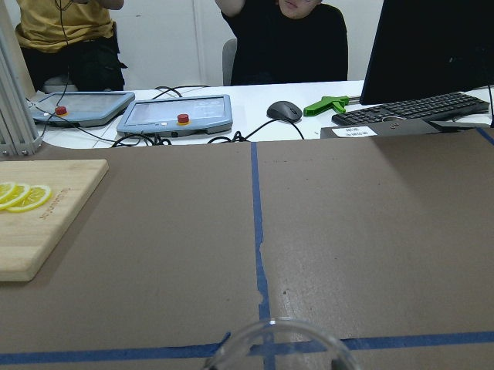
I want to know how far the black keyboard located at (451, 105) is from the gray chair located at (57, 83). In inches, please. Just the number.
58.2
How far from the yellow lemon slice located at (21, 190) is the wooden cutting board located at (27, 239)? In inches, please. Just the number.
4.0
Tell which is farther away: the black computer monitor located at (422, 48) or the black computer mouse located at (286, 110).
black computer mouse
